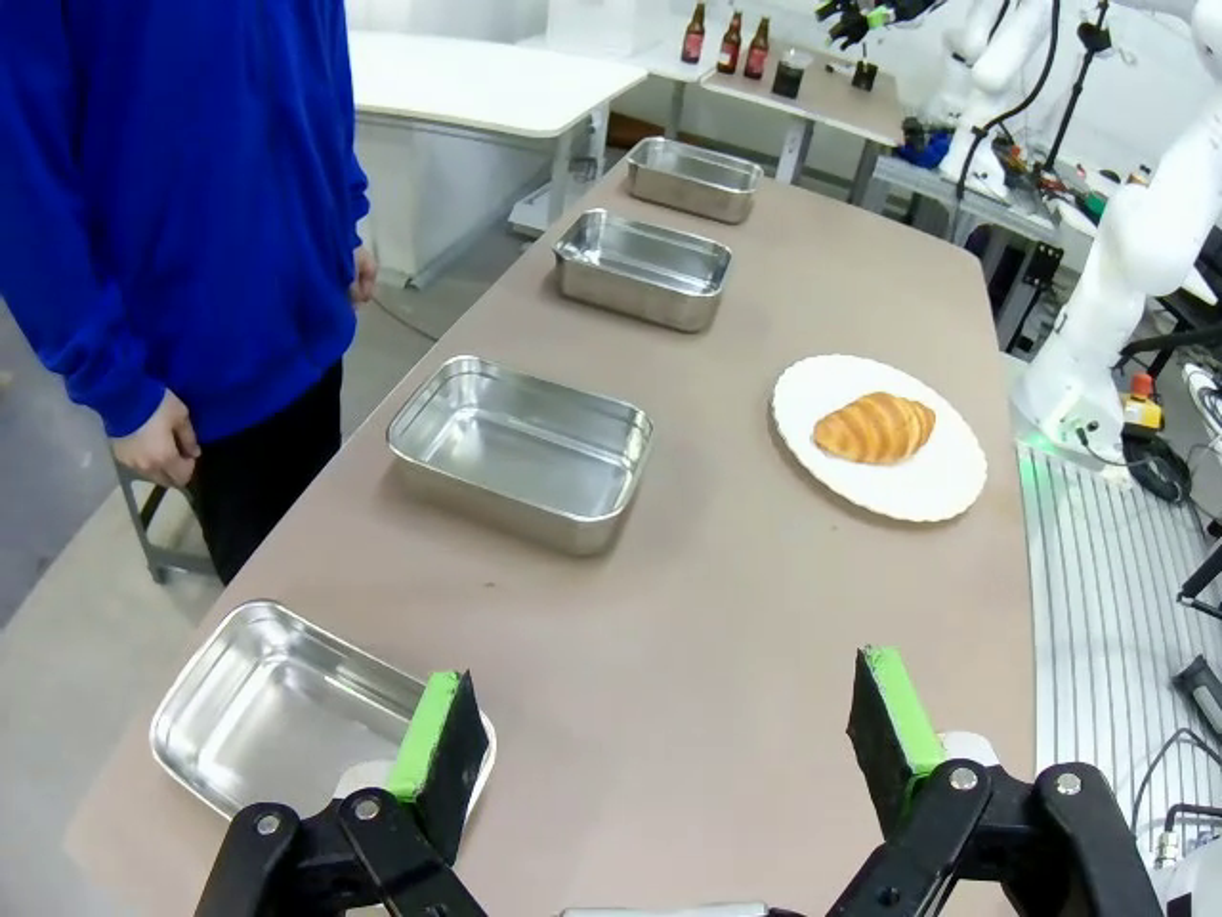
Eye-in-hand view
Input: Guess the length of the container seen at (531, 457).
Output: Roughly 19.2 cm.
